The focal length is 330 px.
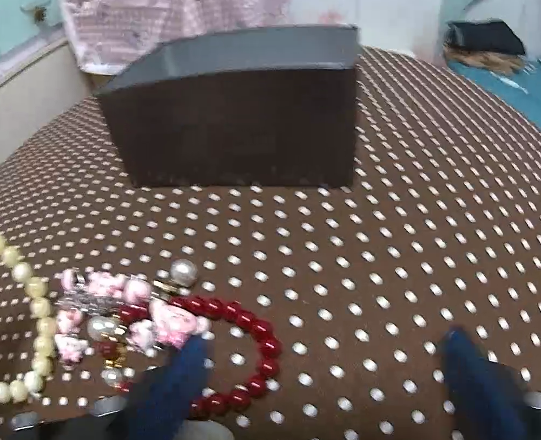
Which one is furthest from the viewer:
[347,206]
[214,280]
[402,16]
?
[402,16]

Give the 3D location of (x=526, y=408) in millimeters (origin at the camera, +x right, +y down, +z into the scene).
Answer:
(61, 45, 54)

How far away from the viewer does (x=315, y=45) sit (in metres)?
0.16

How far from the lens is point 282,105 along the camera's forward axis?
0.15 metres

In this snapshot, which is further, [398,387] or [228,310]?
[228,310]

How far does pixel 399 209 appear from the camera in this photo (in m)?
0.16

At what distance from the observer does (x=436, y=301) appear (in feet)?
0.39

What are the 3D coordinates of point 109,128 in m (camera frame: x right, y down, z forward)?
(-0.097, -0.055, 0.178)

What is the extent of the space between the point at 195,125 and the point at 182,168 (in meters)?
0.03

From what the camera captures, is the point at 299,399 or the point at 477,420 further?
the point at 299,399

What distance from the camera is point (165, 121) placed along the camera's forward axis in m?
0.17

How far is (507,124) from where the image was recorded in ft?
0.69

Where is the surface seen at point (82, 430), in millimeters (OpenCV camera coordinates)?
(-46, 46, 58)

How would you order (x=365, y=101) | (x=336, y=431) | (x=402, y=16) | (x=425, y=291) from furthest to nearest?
(x=402, y=16) → (x=365, y=101) → (x=425, y=291) → (x=336, y=431)

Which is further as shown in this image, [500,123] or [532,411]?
[500,123]

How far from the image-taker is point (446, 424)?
0.09 m

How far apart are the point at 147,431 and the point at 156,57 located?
0.21 m

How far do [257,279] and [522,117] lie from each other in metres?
0.26

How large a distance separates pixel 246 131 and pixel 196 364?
112mm

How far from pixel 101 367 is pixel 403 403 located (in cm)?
12.1

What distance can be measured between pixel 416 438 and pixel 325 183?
13.1 centimetres

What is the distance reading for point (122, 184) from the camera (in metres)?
0.21

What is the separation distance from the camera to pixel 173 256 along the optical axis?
158 mm
